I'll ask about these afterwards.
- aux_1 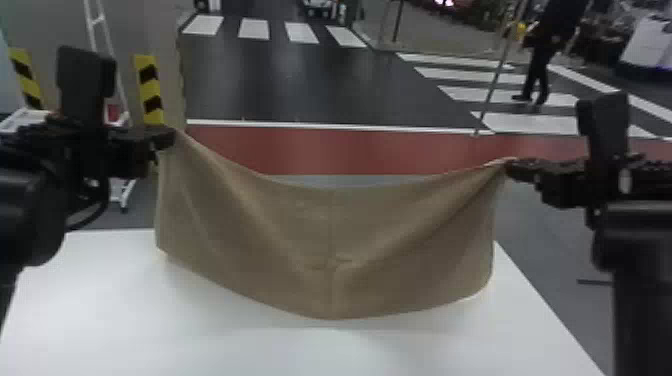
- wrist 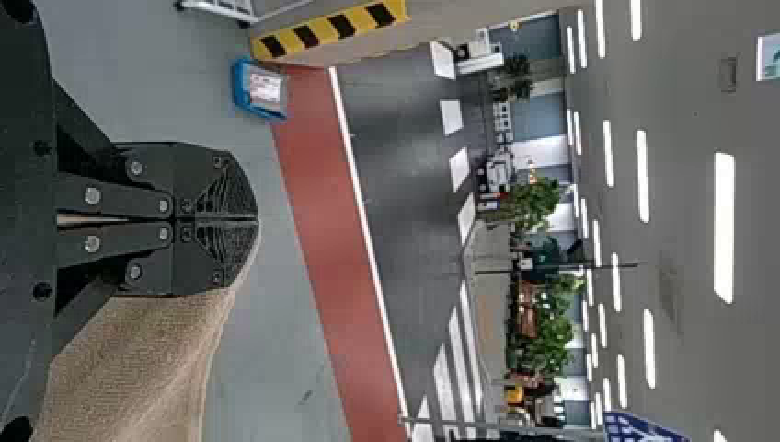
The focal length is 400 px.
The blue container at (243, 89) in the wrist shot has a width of 0.7 feet.
